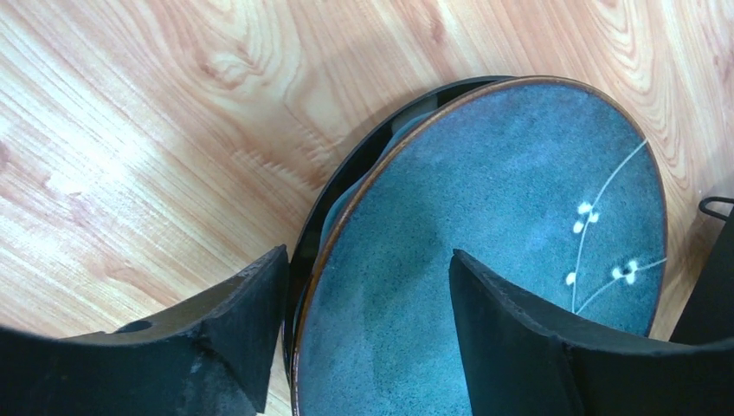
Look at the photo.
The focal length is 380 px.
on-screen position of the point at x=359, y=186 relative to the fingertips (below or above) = Above.
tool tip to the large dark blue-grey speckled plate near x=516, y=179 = 71mm.
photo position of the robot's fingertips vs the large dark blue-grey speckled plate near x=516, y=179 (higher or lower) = Lower.
